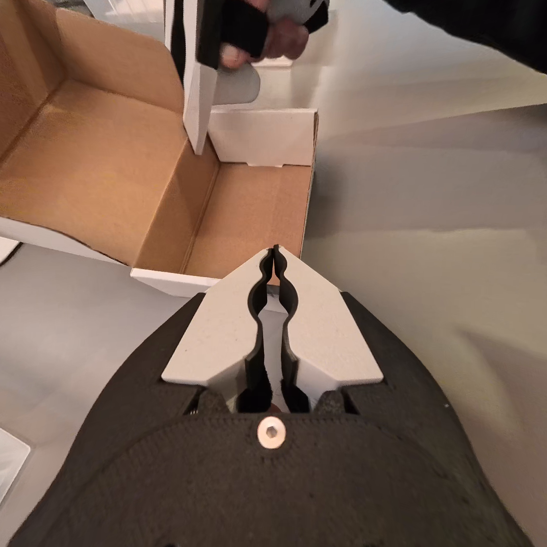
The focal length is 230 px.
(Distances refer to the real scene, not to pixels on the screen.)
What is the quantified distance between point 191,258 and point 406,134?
0.804 feet

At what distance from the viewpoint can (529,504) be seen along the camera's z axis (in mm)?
121

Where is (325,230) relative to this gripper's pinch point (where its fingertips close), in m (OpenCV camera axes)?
(0.045, -0.022, 0.051)

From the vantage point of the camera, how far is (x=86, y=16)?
0.154 m

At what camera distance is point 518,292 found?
0.161m

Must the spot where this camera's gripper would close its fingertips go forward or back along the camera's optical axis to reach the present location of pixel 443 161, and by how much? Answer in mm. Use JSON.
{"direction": "forward", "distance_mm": 61}

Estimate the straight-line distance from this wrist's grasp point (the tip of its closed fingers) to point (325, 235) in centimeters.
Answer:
6.9

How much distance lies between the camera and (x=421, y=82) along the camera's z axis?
25.6 cm

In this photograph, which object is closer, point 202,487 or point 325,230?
point 202,487

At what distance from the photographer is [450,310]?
0.163 metres

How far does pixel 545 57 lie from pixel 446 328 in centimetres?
21.5

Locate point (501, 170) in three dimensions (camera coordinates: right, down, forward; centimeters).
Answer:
(19.8, -9.0, 20.0)

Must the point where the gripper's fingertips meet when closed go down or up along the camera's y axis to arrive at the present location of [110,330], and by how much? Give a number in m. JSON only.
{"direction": "down", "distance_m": 0.064}

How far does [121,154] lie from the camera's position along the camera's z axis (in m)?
0.181

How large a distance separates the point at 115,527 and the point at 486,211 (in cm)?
26.7

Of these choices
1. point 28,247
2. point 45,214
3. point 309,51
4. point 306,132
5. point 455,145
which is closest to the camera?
point 45,214

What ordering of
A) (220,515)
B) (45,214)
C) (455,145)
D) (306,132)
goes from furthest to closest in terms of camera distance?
(455,145) → (306,132) → (45,214) → (220,515)

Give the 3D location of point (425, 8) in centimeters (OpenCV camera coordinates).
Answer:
(11.6, -20.2, 17.5)

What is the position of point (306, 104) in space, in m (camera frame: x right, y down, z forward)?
(0.038, -0.198, 0.270)

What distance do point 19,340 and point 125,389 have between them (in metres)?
0.234

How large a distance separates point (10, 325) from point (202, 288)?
0.208 metres

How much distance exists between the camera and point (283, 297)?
0.358 feet

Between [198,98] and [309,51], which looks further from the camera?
[309,51]

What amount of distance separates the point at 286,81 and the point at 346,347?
34.6 centimetres

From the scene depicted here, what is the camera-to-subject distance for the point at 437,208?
0.195 meters

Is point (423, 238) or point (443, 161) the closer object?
point (423, 238)

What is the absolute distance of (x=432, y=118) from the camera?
234mm
